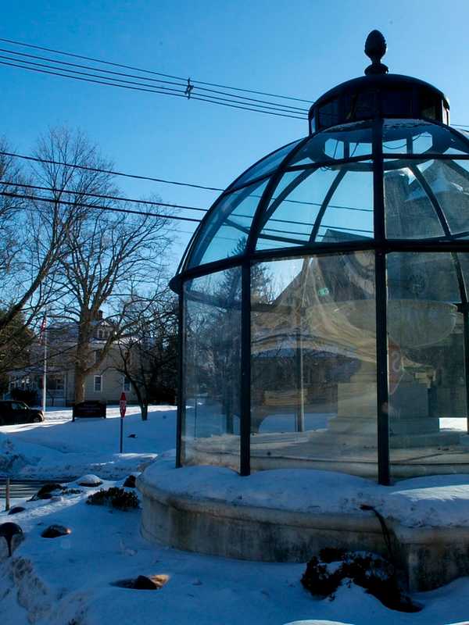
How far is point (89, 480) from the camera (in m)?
9.469
